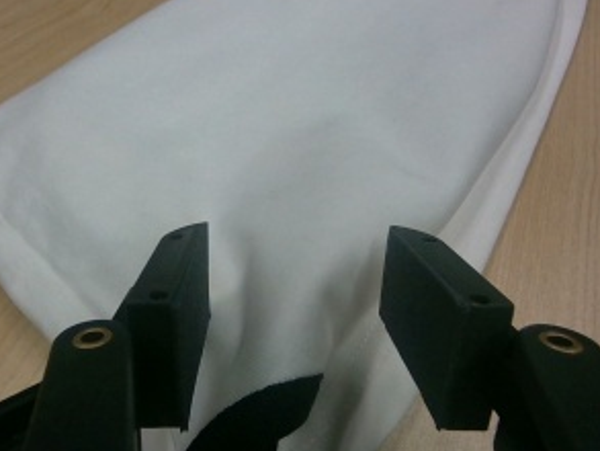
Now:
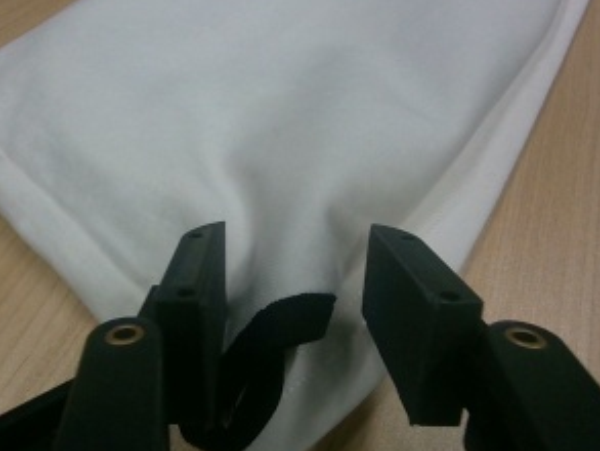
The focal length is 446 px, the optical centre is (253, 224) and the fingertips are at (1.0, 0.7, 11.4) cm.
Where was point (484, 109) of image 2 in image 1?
[478, 170]
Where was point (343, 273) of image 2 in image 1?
[334, 344]
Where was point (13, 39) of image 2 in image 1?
[14, 90]
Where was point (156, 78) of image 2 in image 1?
[153, 134]
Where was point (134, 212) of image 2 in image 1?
[126, 276]
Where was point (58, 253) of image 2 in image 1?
[49, 319]
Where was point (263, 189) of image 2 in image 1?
[257, 253]
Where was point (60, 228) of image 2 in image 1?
[55, 292]
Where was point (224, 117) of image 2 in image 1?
[219, 174]
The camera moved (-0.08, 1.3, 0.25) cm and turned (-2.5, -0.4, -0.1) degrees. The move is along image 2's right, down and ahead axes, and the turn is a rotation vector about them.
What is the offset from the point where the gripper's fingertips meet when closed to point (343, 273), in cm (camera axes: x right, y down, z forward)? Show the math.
In image 1: (334, 344)
Lens distortion: small
With the camera's turn undone = (334, 344) rotated by (2.5, 0.4, 0.1) degrees = (336, 324)
Parallax in y = 324 − 273 = 51 px
Pixels from centre = 324 − 224 = 100 px
Depth = (focal length × move down − pixels from centre × move ahead) / parallax = (446 × 1.3 − 100 × 0.25) / 51 = (579.8 − 25) / 51 = 554.8 / 51 = 10.9 cm
Right of the camera = (x − centre x) × depth / focal length = (343 − 253) × 10.9 / 446 = 2.2 cm
Down from the camera = (y − centre y) × depth / focal length = (273 − 224) × 10.9 / 446 = 1.2 cm
From the fingertips = (right, down, depth) − fingertips = (2.2, 1.2, 10.9) − (1.0, 0.7, 11.4) = (1.2, 0.5, -0.5) cm
If I closed now, would that point be between the fingertips? yes
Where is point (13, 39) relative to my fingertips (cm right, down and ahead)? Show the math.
In image 1: (14, 90)
Lens distortion: small
With the camera's turn undone = (14, 90) rotated by (2.5, 0.4, 0.1) degrees = (15, 69)
Parallax in y = 69 − 39 = 30 px
Pixels from centre = 69 − 224 = -155 px
Depth = (focal length × move down − pixels from centre × move ahead) / parallax = (446 × 1.3 − (-155) × 0.25) / 30 = (579.8 − (-38.75)) / 30 = 618.55 / 30 = 20.6 cm
Right of the camera = (x − centre x) × depth / focal length = (13 − 253) × 20.6 / 446 = -11.1 cm
Down from the camera = (y − centre y) × depth / focal length = (39 − 224) × 20.6 / 446 = -8.5 cm
From the fingertips = (right, down, depth) − fingertips = (-11.1, -8.5, 20.6) − (1.0, 0.7, 11.4) = (-12.1, -9.2, 9.2) cm
If I closed now, would that point be between the fingertips? no
